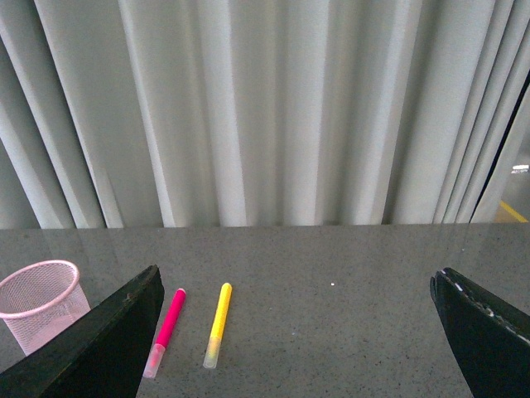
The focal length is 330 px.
Question: What forward distance along the tool axis separates the fingertips from the pink pen? Give it in cm.
Answer: 19.2

Question: Does the end effector have to travel left to line up with the pink pen? Return a boolean.
Answer: True

Question: The pink pen: does the gripper go up or down in its camera picture to point straight at it?
Answer: down

